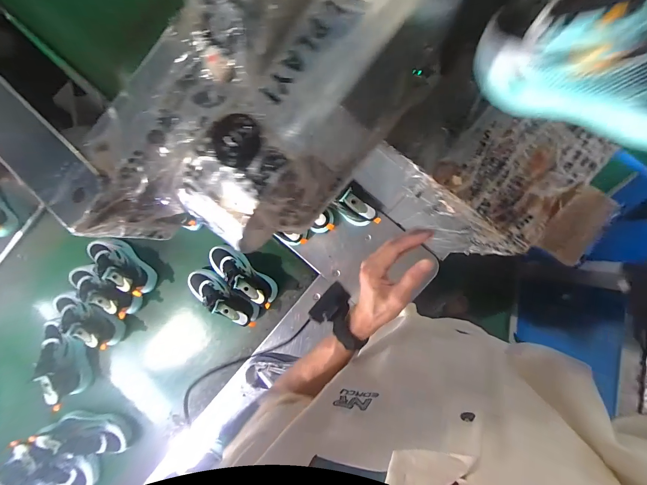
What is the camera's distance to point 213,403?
0.856 metres

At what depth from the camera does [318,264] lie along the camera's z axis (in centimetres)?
81.7

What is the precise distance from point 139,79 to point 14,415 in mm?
1441

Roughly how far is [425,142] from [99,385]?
115.9cm

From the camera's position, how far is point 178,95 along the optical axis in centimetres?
18.6

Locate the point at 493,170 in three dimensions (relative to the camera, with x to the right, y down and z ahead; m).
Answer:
(0.222, -0.094, 0.381)

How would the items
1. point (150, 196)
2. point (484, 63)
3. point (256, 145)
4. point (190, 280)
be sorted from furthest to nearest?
point (190, 280) → point (484, 63) → point (150, 196) → point (256, 145)

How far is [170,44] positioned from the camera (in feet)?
0.599

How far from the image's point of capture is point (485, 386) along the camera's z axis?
0.279 m

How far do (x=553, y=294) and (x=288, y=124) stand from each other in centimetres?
127.2

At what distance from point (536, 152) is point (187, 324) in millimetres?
984

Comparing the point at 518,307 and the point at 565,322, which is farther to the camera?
the point at 518,307

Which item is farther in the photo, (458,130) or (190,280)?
(190,280)

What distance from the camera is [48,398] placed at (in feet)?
2.627

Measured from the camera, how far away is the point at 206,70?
7.04 inches

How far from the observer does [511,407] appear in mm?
248

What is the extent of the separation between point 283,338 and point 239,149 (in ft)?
2.352

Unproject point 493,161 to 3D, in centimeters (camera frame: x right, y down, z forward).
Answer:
(22.6, -10.8, 38.6)

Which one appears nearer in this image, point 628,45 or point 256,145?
point 256,145

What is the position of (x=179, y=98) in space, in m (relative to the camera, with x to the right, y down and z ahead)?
(-0.092, -0.092, 0.186)

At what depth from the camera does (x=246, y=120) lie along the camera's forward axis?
18.2cm

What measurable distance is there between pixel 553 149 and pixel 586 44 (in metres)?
0.175

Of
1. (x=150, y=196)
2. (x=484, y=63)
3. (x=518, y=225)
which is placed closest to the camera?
(x=150, y=196)
